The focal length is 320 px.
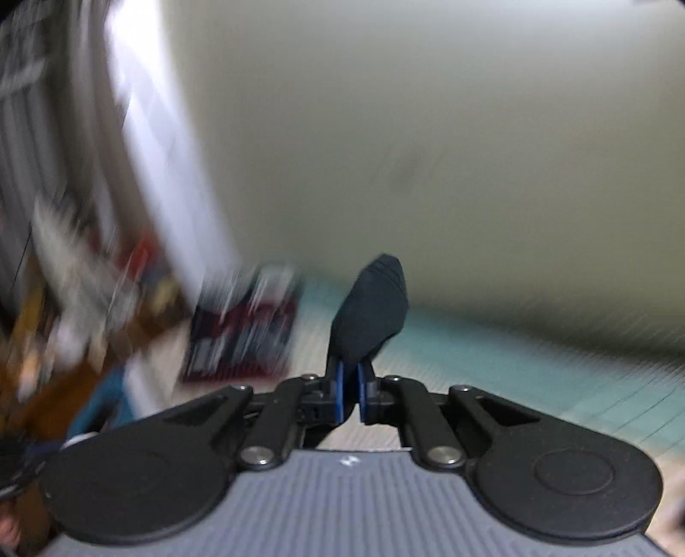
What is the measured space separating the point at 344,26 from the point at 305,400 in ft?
1.41

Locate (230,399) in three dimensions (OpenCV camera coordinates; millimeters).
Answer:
(-34, 30, 79)

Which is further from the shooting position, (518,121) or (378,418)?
(518,121)

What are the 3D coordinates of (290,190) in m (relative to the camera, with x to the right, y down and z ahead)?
(-0.113, -0.176, 0.543)

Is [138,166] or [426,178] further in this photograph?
[138,166]

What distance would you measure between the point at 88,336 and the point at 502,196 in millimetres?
908

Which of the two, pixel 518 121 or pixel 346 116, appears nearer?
pixel 518 121

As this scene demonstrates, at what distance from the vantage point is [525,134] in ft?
0.88

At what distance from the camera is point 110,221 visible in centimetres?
87.3

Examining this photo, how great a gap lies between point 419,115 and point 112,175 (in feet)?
3.36

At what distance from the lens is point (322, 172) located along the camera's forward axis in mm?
473

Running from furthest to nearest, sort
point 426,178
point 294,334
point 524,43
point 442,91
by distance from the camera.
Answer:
point 294,334, point 426,178, point 442,91, point 524,43

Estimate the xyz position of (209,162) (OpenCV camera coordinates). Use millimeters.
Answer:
(-342, -303, 662)

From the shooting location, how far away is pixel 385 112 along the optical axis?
0.35 metres

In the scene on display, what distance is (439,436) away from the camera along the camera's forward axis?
0.209ft

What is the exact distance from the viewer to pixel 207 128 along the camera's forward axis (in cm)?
60.3

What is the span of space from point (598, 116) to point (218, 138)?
0.68 meters

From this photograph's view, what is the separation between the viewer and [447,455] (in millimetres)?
56

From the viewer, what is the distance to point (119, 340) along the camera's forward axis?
66.5cm

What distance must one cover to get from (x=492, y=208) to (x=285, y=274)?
478 mm

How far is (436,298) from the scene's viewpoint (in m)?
0.46

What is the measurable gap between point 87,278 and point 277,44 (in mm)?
715

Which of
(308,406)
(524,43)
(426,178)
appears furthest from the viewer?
(426,178)
